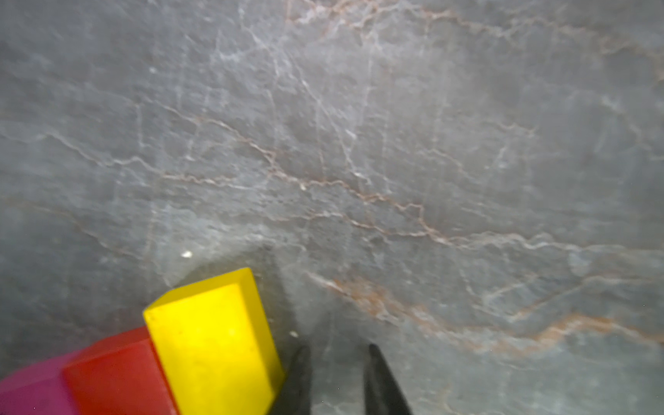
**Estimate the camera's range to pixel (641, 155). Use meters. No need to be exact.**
Depth: 0.09 m.

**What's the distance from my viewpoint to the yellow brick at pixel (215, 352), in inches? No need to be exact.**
3 in.

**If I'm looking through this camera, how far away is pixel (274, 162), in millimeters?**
Somewhere near 90 mm.

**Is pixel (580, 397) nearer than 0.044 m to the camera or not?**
no

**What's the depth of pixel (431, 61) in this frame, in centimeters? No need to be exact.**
The camera is 9 cm from pixel (431, 61).

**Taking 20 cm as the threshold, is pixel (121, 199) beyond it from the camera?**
no

